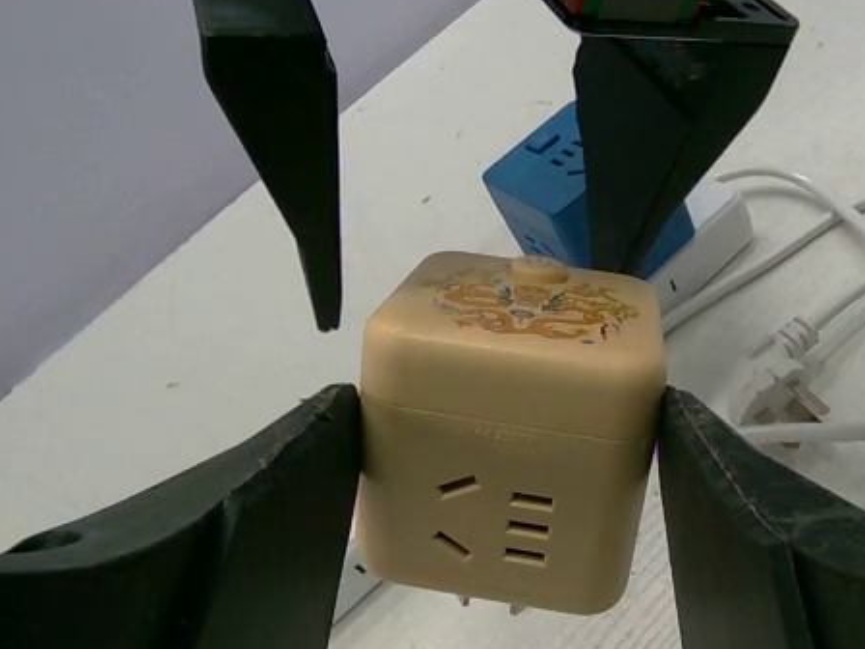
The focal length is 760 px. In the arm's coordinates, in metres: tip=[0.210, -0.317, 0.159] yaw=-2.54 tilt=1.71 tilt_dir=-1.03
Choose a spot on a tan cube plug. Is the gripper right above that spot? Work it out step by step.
Tan cube plug: at (510, 381)
Where the gripper would land: (510, 407)
Gap right in the image: about 0.006 m
Gap up in the image: about -0.008 m (measured parallel to the ground, though from here the point appears above the landing spot)
Image right, in the arm's axes = (cos(yaw), sin(yaw)) = (cos(-2.54), sin(-2.54)) = (-0.824, -0.566)
Image up, in the arm's axes = (-sin(yaw), cos(yaw)) = (0.566, -0.824)
Move = gap right * image right + gap up * image up = 0.006 * (-0.824, -0.566) + (-0.008) * (0.566, -0.824) = (-0.009, 0.003) m
New position = tip + move = (0.210, -0.317) + (-0.009, 0.003) = (0.201, -0.314) m
Distance to move = sqrt((-0.009)^2 + 0.003^2) = 0.009 m
Lined up (within 0.02 m)? 0.009 < 0.02, so yes
